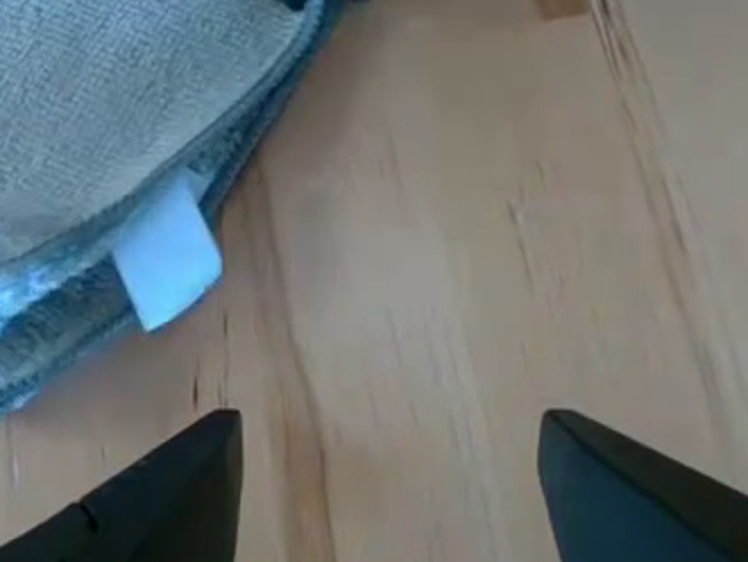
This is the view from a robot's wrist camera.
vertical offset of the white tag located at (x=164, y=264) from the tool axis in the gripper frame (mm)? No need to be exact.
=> Up 16mm.
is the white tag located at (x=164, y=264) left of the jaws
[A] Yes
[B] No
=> A
